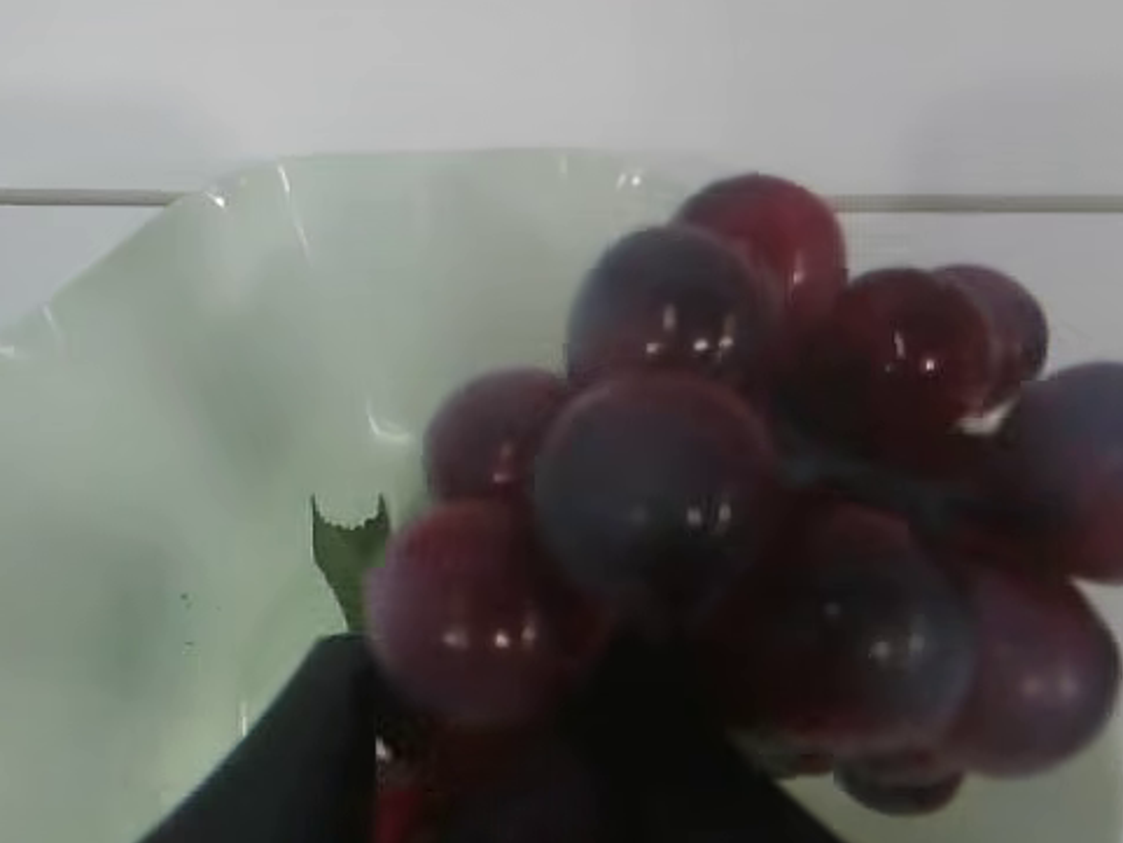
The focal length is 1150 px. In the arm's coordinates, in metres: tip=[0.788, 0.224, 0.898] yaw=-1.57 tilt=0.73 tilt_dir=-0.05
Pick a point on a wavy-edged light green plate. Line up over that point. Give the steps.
Wavy-edged light green plate: pixel (89, 594)
Going straight down, the gripper lands at: (483, 720)
Offset right in the picture ~ -0.072 m
Offset up in the picture ~ 0.034 m
Picture right, in the arm's axes = (cos(yaw), sin(yaw)) = (cos(-1.57), sin(-1.57)) = (0.001, -1.000)
Picture up, in the arm's axes = (-sin(yaw), cos(yaw)) = (1.000, 0.001)
Move = offset right * picture right + offset up * picture up = -0.072 * (0.001, -1.000) + 0.034 * (1.000, 0.001) = (0.034, 0.072) m
Target = tip + move = (0.788, 0.224) + (0.034, 0.072) = (0.822, 0.296) m
Length of the move = sqrt(0.034**2 + 0.072**2) = 0.080 m
Already lined up (within 0.02 m)? 0.080 >= 0.02, so no
